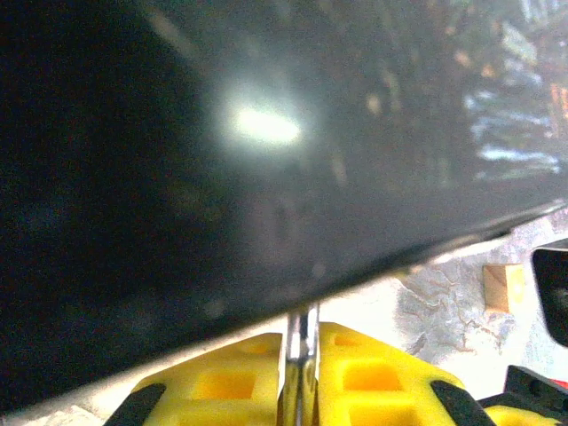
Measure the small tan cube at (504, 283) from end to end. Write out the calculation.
Real span ≈ 2.9 cm
Endpoints: (504, 264), (504, 311)
Apparent span = 311 − 264 = 47 px
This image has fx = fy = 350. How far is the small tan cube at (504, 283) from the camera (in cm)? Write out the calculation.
Distance = focal length × real span / apparent span = 350 × 2.9 / 47 = 21.6 cm
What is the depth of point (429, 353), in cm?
17.6
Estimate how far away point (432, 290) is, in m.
0.184
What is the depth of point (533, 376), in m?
0.151
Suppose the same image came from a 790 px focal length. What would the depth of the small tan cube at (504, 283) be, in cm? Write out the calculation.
Distance = focal length × real span / apparent span = 790 × 2.9 / 47 = 48.7 cm
